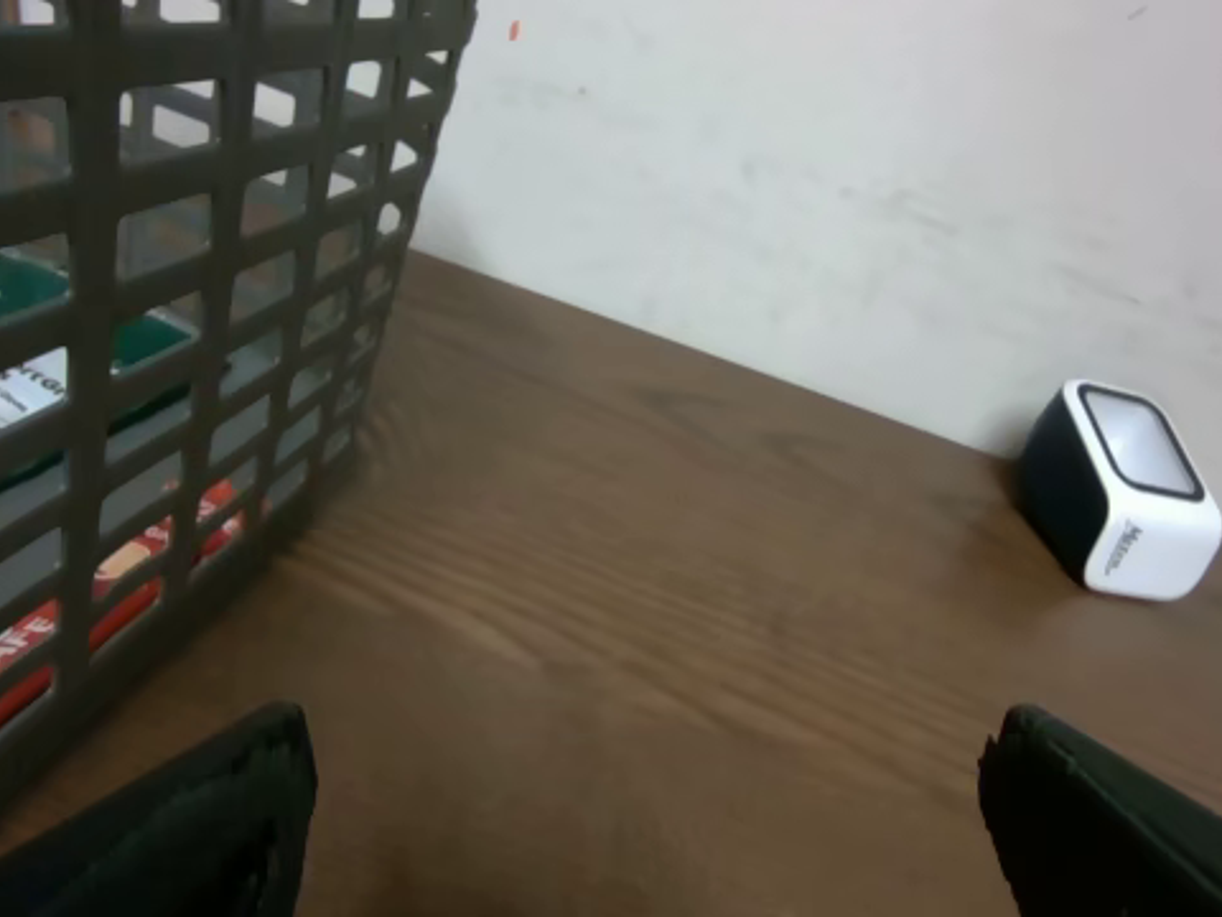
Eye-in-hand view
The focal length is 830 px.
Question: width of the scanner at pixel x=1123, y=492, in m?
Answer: 0.139 metres

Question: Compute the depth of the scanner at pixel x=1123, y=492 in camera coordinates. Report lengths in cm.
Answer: 47.3 centimetres

